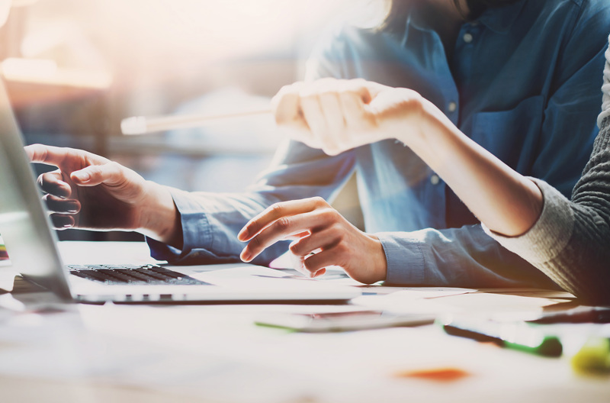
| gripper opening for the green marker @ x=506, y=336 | 16 mm |
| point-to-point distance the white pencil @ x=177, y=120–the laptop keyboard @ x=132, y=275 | 151 mm |
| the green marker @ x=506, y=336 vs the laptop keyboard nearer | the green marker |
